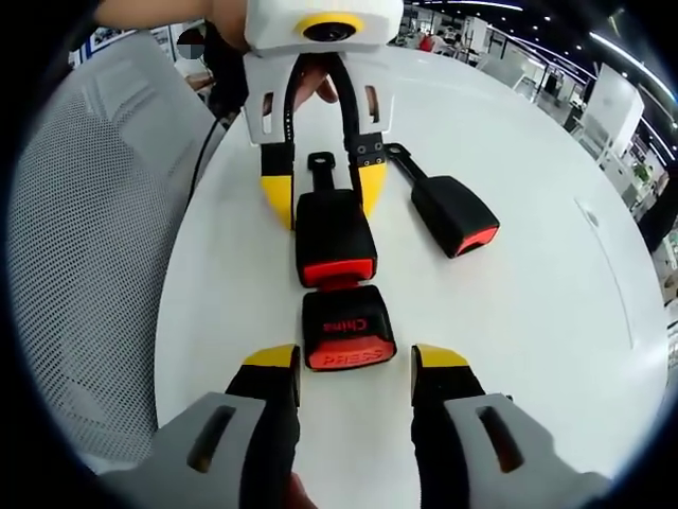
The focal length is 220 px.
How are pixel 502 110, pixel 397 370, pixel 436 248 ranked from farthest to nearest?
pixel 502 110 > pixel 436 248 > pixel 397 370

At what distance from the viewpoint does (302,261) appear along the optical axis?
0.135 meters

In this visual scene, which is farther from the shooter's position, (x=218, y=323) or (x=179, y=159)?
(x=179, y=159)

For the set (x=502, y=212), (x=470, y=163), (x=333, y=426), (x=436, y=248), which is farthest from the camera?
(x=470, y=163)

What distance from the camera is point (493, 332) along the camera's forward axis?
5.48 inches

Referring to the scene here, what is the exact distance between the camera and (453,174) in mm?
233

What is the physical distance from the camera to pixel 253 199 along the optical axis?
202 mm

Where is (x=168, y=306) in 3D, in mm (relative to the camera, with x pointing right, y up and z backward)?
(-145, -44, -138)

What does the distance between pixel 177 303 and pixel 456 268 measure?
0.230 metres

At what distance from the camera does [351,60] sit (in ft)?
0.342

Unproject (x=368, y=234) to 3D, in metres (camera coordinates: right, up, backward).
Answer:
(0.015, 0.012, -0.148)

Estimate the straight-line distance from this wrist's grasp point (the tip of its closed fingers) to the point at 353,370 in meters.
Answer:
0.012

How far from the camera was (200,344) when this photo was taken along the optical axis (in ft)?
0.415

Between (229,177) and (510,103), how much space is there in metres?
0.804

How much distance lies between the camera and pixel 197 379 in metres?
0.112

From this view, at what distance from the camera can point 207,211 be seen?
0.193 metres

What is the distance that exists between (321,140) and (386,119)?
14.7 centimetres

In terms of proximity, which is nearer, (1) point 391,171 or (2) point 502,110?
(1) point 391,171

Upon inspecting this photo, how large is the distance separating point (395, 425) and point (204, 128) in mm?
386

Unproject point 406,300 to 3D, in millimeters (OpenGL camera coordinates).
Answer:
(43, -34, -154)

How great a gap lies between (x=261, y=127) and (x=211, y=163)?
17.0 centimetres

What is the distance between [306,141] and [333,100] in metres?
0.088

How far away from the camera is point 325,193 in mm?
169

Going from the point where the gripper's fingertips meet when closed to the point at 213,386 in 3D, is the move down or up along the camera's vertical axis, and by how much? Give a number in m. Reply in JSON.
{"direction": "down", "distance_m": 0.028}

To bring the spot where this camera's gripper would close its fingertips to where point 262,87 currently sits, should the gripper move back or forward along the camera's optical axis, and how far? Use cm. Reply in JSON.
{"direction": "back", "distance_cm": 2.1}

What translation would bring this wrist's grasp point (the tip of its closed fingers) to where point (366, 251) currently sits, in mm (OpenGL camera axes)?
(8, 62, -13)

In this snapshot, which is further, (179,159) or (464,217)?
(179,159)
